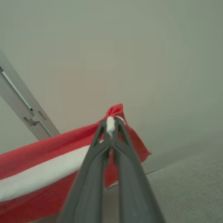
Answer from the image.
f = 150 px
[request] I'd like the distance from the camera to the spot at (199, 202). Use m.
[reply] Approximately 0.232 metres.
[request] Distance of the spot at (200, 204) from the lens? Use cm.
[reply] Maybe 22.9 centimetres.
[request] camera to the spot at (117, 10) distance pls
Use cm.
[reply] Estimated at 38.3 centimetres.
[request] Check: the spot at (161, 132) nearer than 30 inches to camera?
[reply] yes
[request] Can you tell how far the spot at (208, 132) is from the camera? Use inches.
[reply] Its depth is about 22.3 inches.
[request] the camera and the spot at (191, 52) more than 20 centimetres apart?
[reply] yes
